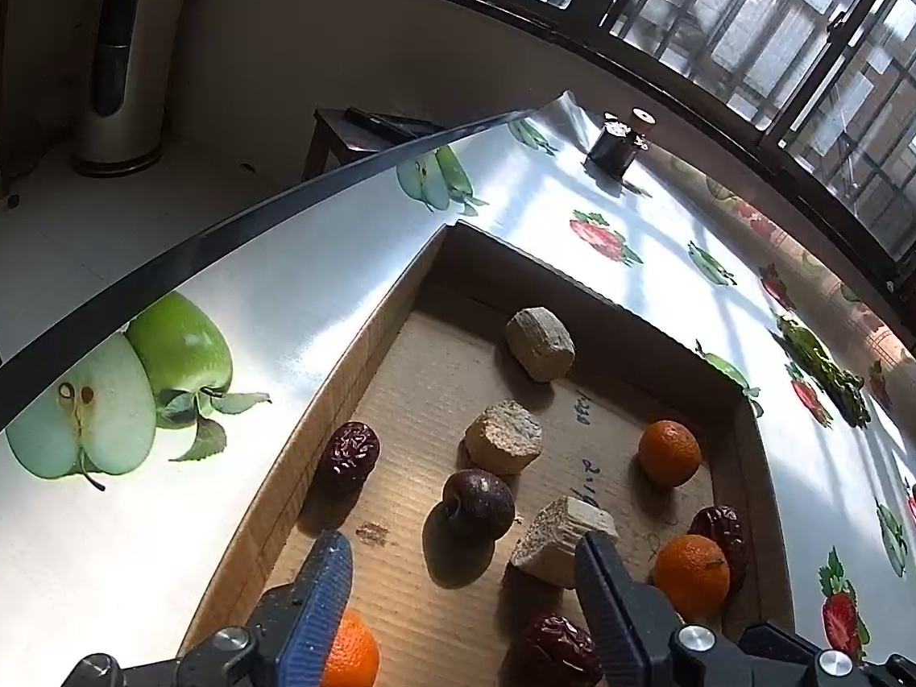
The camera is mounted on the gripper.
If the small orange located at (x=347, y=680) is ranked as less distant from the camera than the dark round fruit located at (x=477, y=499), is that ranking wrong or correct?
correct

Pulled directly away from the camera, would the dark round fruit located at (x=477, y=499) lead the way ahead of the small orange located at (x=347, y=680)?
yes

